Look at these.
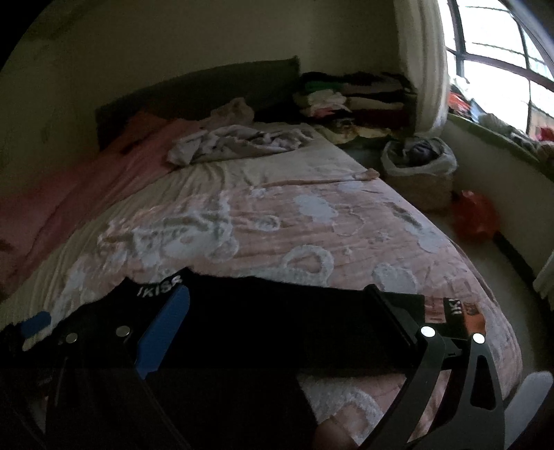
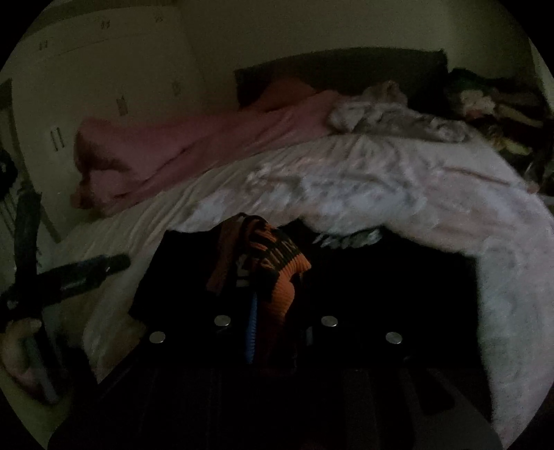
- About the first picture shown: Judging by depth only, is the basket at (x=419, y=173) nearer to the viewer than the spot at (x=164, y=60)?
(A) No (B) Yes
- (B)
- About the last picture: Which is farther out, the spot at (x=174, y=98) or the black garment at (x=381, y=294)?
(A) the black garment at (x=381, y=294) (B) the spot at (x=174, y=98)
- (B)
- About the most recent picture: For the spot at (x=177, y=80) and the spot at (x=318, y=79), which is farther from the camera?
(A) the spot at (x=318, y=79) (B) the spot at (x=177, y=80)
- (B)
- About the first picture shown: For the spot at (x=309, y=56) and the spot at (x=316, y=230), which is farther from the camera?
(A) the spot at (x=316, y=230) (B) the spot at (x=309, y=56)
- (B)
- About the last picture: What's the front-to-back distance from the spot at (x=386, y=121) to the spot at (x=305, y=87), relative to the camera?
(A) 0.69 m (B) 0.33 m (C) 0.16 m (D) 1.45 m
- (A)
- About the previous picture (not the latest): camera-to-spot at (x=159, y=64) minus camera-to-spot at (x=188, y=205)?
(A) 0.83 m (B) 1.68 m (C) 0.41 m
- (A)
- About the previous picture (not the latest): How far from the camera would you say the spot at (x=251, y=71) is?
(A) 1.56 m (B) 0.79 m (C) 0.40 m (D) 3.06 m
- (A)
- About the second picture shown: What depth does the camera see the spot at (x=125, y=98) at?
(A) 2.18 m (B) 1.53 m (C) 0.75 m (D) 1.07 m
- (B)
